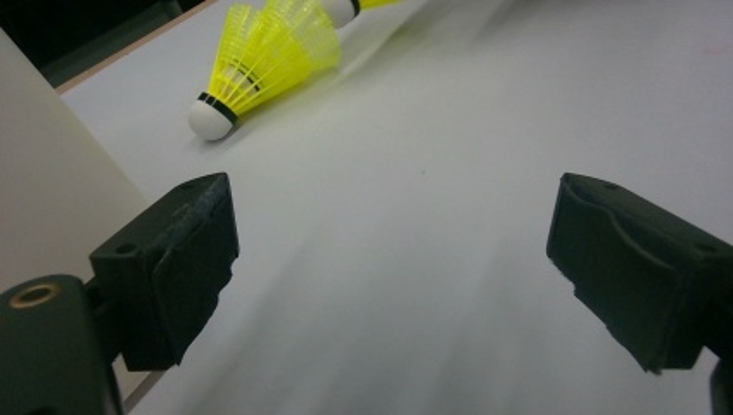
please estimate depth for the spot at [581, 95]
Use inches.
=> 8.0in
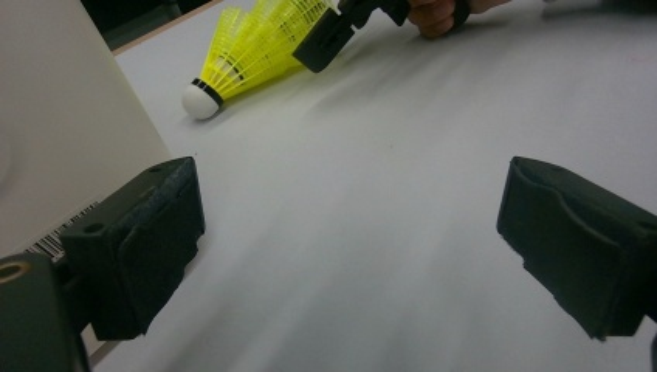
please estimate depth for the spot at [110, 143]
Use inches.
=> 4.8in
